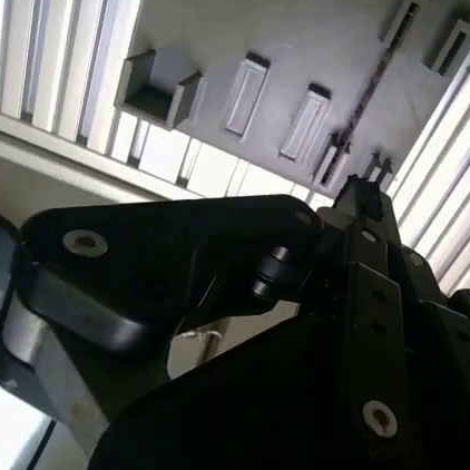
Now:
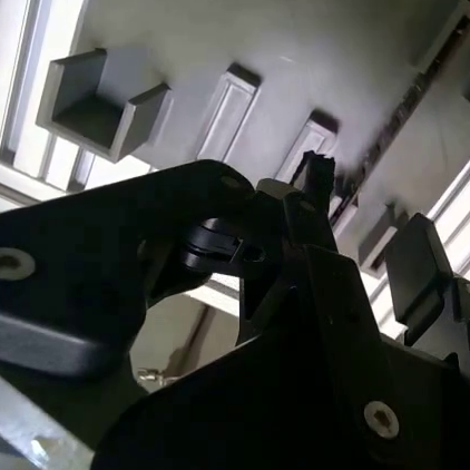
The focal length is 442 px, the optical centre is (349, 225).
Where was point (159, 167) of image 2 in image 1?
[198, 140]
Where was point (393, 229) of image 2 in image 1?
[379, 169]
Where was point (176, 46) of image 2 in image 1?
[206, 42]
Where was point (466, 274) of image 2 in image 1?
[442, 207]
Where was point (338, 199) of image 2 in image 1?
[334, 149]
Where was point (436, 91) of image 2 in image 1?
[399, 60]
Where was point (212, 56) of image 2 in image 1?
[233, 48]
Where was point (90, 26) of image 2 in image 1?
[143, 33]
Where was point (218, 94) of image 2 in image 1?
[240, 75]
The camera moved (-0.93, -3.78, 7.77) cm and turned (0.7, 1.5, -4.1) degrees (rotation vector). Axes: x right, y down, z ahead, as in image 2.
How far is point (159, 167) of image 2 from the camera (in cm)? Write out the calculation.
Match in image 1: (198, 140)
Lens distortion: small
Corrected for the turn = (198, 140) rotated by (-0.7, -1.5, 4.1) degrees = (192, 134)
Parallax in x = 192 - 159 = 33 px
Pixels from centre = 192 - 349 = -157 px
Depth = (focal length * move right - pixels from centre * move ahead) / parallax = (442 * (-0.93) - (-157) * 7.77) / 33 = (-411.06 - (-1219.89)) / 33 = 808.83 / 33 = 24.5 cm
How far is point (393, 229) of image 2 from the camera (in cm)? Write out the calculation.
Match in image 1: (379, 169)
Lens distortion: small
Corrected for the turn = (379, 169) rotated by (-0.7, -1.5, 4.1) degrees = (371, 176)
Parallax in y = 176 - 229 = -53 px
Pixels from centre = 176 - 225 = -49 px
Depth = (focal length * move down - pixels from centre * move ahead) / parallax = (442 * (-3.78) - (-49) * 7.77) / (-53) = (-1670.76 - (-380.73)) / (-53) = -1290.03 / (-53) = 24.3 cm
